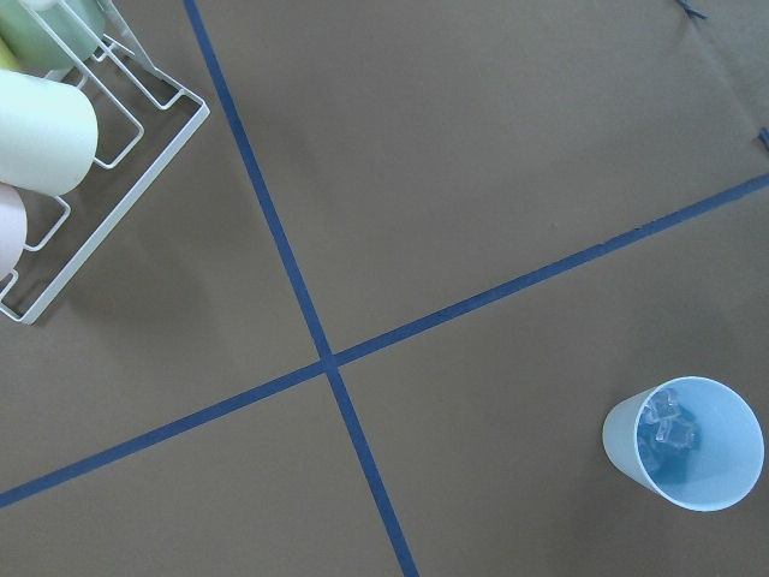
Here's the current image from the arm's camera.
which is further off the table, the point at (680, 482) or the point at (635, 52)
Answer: point at (680, 482)
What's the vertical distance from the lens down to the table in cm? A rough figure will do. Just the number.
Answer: 43
